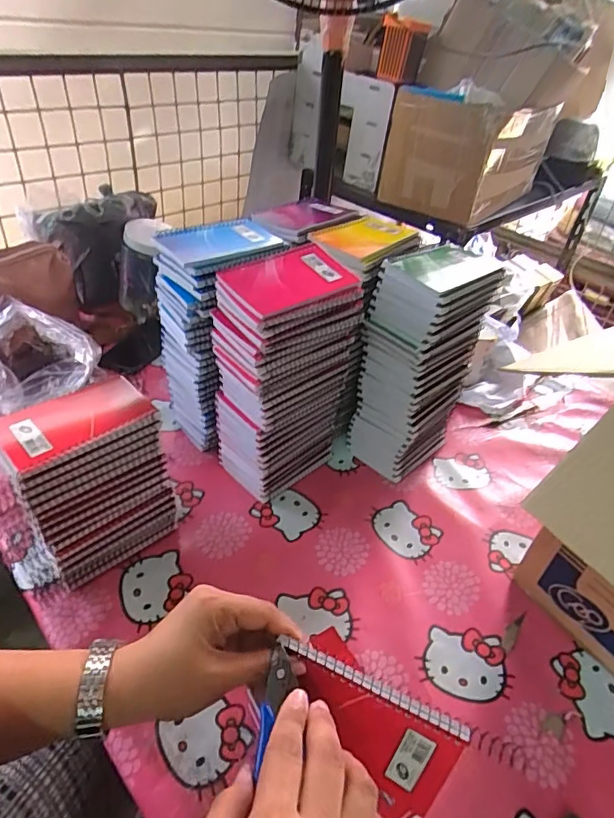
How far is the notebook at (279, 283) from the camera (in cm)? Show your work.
Edges: (218, 301), (340, 263)
True size ~ 13.3 cm
Apparent size = sqrt((340 - 218)**2 + (301 - 263)**2) = 128 px
Focal length ~ 510 px
Depth = focal length * true size / apparent size = 510 * 13.3 / 128 = 53.0 cm
